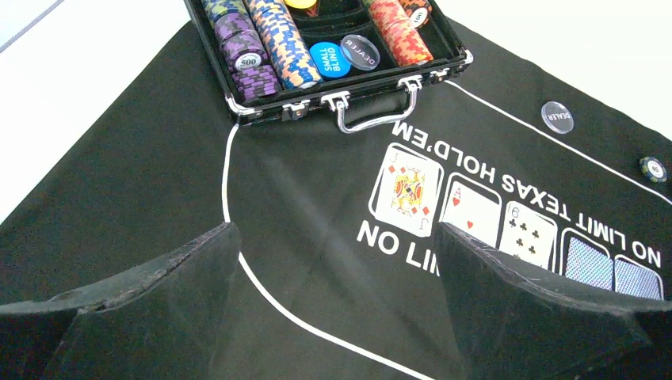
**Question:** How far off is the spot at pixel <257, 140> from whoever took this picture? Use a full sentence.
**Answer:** The depth of the spot at pixel <257, 140> is 33.9 cm.

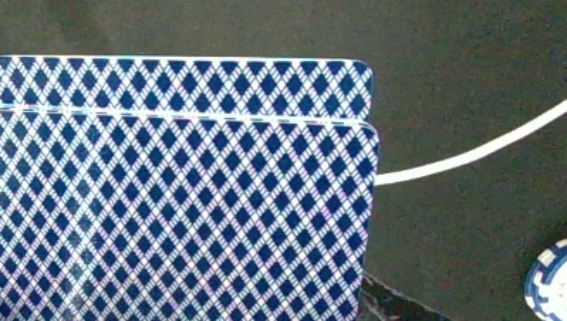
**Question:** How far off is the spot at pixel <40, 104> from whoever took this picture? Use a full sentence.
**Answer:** The depth of the spot at pixel <40, 104> is 9.2 cm.

